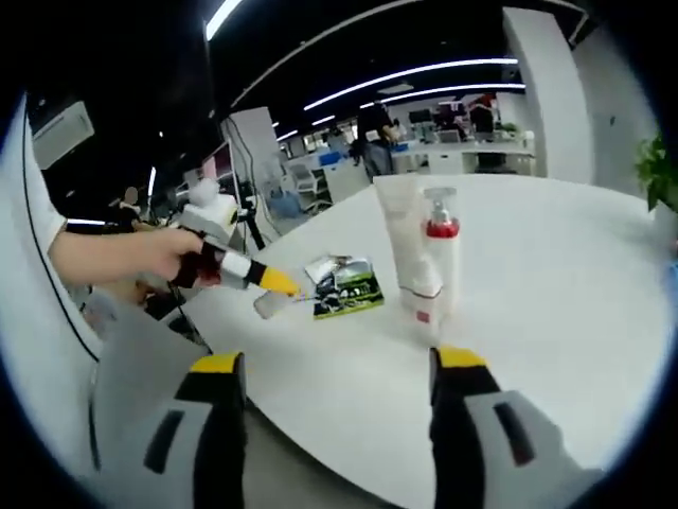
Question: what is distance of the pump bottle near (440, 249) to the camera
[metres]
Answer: Its depth is about 0.230 m.

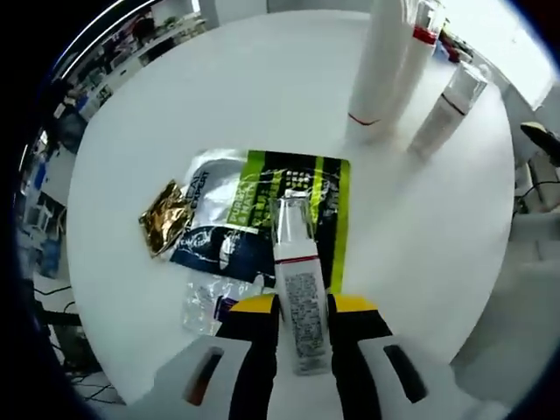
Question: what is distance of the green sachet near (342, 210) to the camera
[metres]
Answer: Its depth is about 0.149 m.

